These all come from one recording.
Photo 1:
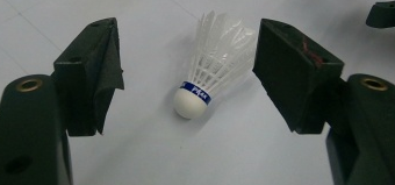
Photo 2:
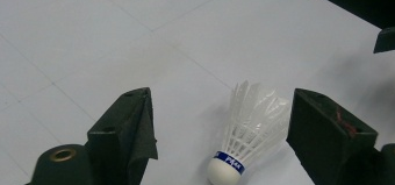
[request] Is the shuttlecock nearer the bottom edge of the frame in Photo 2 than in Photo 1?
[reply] yes
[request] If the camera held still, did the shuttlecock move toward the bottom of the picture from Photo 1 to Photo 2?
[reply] yes
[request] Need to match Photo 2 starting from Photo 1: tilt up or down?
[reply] up
